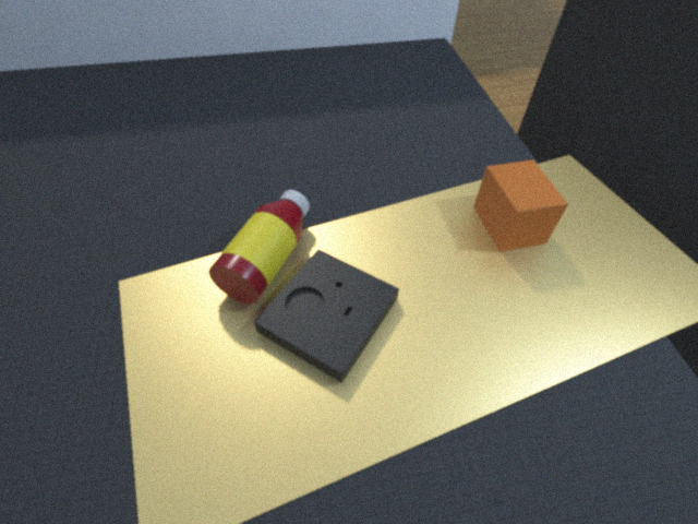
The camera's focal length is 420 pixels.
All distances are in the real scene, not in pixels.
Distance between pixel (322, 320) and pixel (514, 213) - 0.201 m
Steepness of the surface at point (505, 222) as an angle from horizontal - 90°
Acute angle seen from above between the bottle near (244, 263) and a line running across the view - 66°
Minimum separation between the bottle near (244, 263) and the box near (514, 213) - 0.180 m
